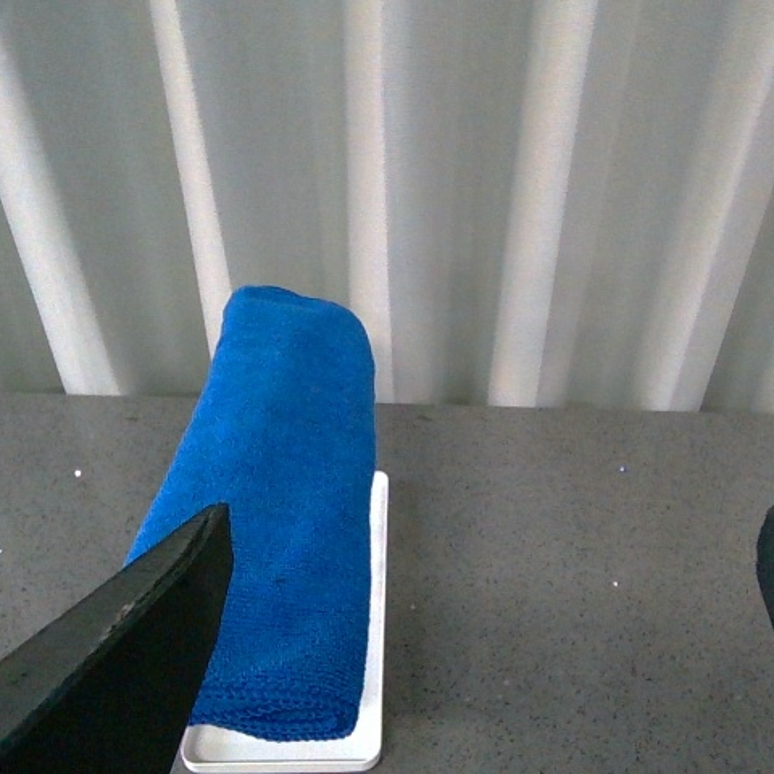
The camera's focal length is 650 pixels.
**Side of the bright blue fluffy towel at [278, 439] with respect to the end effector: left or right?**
It's left for the bright blue fluffy towel at [278, 439].

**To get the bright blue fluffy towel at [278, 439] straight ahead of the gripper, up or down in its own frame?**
To aim directly at the bright blue fluffy towel at [278, 439], the end effector must shift, in its own frame, down.

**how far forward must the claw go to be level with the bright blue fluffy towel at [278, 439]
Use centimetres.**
19.6 centimetres more.

